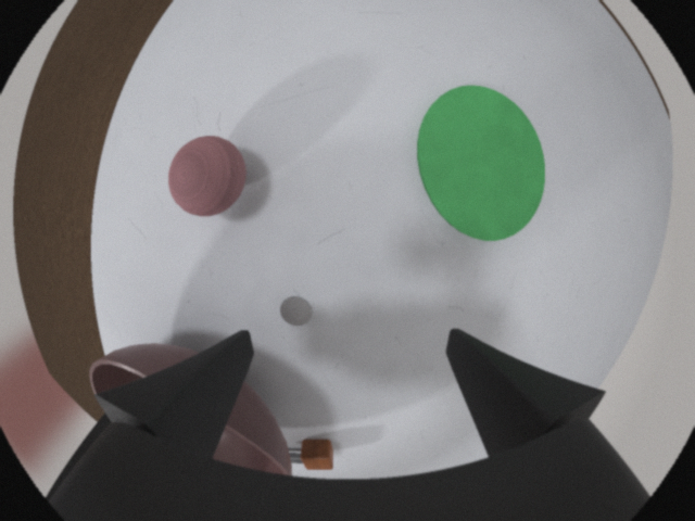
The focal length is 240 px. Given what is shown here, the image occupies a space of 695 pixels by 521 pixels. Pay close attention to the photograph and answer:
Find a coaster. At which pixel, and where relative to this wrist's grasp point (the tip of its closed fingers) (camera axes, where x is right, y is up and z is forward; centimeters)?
(481,162), offset (8.2, 9.7, 2.7)

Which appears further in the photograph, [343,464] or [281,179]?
[343,464]

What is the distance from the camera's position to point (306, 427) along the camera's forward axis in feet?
0.603

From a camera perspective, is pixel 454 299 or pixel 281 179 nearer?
pixel 281 179

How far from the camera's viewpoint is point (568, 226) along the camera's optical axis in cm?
14.0

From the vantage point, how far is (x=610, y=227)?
0.141 metres

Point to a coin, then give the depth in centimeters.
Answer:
(295, 310), 14.7 centimeters

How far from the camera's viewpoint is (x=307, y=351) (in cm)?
15.8

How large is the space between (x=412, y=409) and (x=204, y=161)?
23.5 cm

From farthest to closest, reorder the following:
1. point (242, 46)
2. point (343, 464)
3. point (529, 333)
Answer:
point (343, 464), point (529, 333), point (242, 46)

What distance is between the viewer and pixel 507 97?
0.371 feet

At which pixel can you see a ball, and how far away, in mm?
(206, 176), 87 mm

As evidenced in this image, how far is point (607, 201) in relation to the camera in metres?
0.134

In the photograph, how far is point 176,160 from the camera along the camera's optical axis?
3.29 inches

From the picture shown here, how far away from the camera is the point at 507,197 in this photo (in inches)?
5.09

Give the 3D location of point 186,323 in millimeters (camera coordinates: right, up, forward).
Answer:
(-124, -49, 151)

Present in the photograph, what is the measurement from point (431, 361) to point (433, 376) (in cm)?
1.7

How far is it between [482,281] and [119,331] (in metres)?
0.325

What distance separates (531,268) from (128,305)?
0.338 m

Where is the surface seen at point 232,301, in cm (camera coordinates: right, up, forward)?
(-7.7, -2.7, 14.6)

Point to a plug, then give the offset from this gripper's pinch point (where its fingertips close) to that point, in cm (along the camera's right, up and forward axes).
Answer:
[314, 454], offset (-3.2, -14.4, 7.4)
